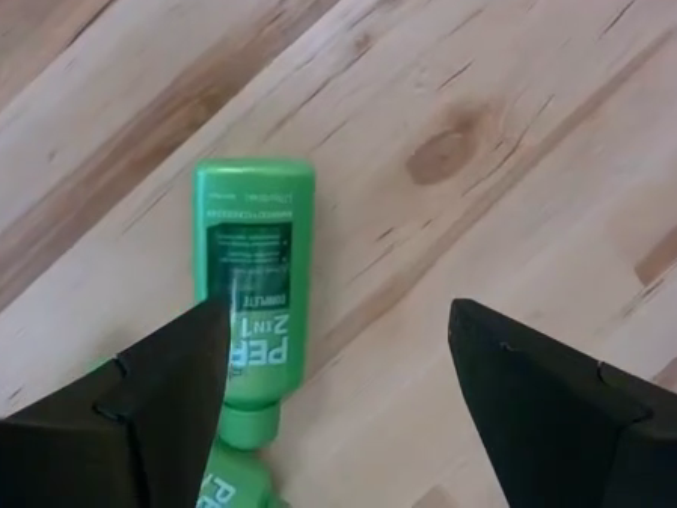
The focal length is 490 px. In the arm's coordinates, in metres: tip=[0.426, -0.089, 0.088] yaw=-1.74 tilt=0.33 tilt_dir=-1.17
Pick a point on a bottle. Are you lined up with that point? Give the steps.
Bottle: at (252, 192)
Going straight down, the gripper lands at: (284, 276)
Offset right in the picture ≈ -0.010 m
Offset up in the picture ≈ 0.027 m
Picture right, in the arm's axes = (cos(yaw), sin(yaw)) = (cos(-1.74), sin(-1.74)) = (-0.168, -0.986)
Picture up, in the arm's axes = (-sin(yaw), cos(yaw)) = (0.986, -0.168)
Move = offset right × picture right + offset up × picture up = -0.010 × (-0.168, -0.986) + 0.027 × (0.986, -0.168) = (0.028, 0.005) m
New position = tip + move = (0.426, -0.089) + (0.028, 0.005) = (0.454, -0.084) m
Length of the move = √(0.028² + 0.005²) = 0.028 m
Lined up (within 0.02 m)? 0.028 ≥ 0.02, so no
